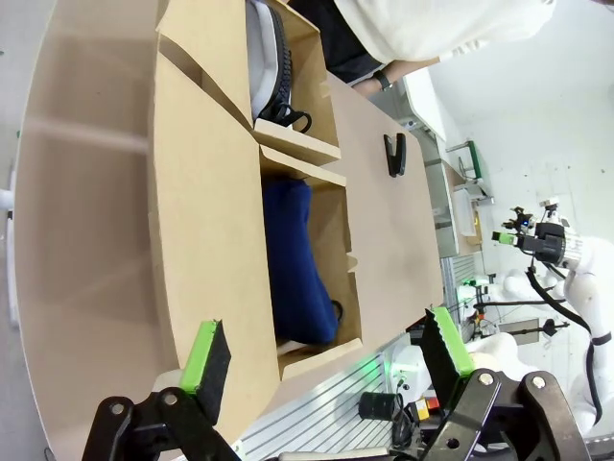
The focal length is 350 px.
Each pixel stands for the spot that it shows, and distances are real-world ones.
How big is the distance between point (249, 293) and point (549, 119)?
11.318ft

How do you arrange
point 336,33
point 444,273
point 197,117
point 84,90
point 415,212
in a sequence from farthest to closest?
point 444,273 → point 415,212 → point 336,33 → point 84,90 → point 197,117

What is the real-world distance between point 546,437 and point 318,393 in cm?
73.0

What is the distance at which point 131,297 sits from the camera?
302 mm

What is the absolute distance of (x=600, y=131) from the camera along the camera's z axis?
229.5 centimetres

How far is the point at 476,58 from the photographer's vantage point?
2194mm

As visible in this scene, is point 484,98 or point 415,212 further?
point 484,98

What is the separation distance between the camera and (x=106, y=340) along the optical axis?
0.888 ft

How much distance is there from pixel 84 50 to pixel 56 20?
0.053m

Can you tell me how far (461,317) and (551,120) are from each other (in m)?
2.170

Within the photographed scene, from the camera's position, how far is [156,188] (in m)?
0.163

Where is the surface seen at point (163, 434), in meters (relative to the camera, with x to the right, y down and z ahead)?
(-0.043, 0.059, 0.086)

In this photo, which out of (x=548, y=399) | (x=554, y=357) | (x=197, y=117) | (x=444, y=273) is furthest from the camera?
(x=554, y=357)

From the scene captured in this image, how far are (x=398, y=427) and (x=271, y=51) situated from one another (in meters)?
1.106

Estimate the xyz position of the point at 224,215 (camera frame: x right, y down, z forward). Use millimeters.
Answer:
(-61, -15, 249)

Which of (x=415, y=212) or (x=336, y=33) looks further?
(x=415, y=212)

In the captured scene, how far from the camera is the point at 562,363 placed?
7.912 feet

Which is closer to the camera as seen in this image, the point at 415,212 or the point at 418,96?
the point at 415,212

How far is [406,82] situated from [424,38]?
60.3 cm

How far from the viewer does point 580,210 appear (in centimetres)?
249.1

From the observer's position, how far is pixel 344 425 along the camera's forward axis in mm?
791

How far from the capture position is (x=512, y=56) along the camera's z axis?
2104 millimetres

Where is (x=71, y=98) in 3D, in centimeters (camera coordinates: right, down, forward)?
(-23.0, -13.4, 26.4)
